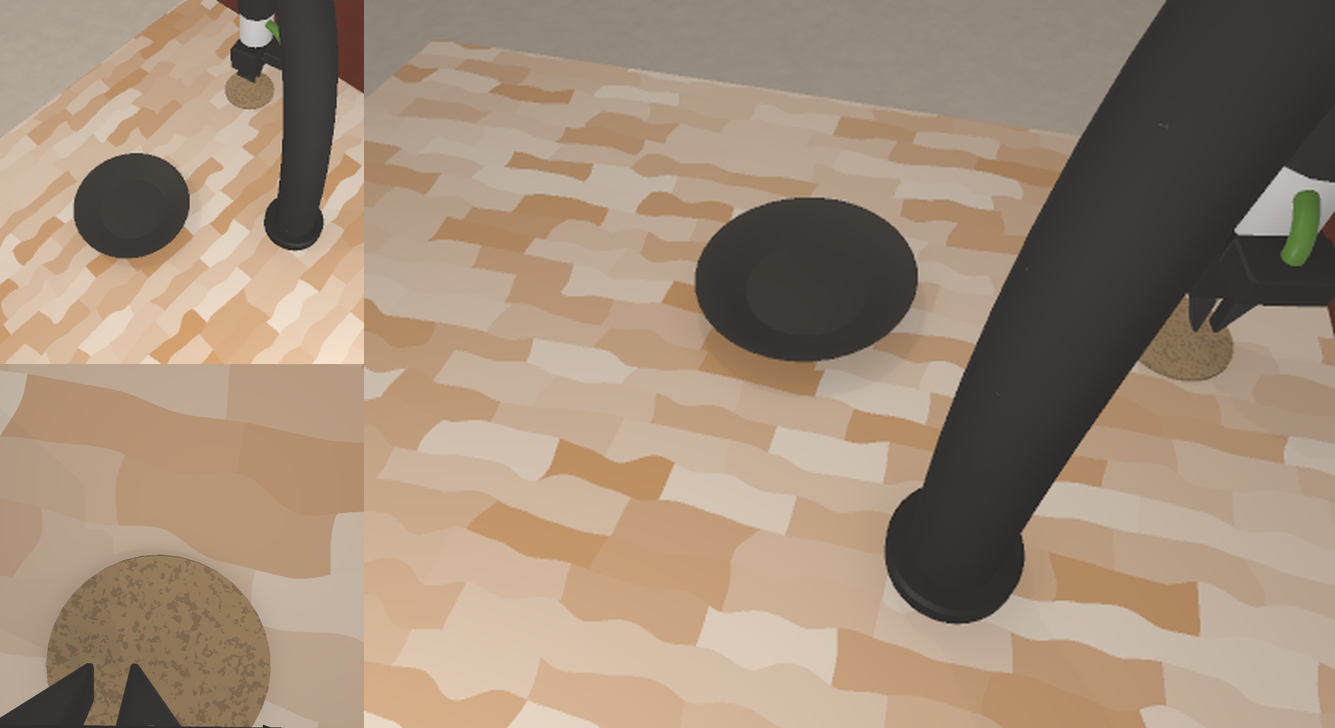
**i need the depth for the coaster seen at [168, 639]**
About 0.122 meters

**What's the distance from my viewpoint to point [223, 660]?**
About 0.123 meters

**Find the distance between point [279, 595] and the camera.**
About 0.127 meters

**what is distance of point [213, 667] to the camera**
About 0.123 meters

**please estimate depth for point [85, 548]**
About 0.122 meters

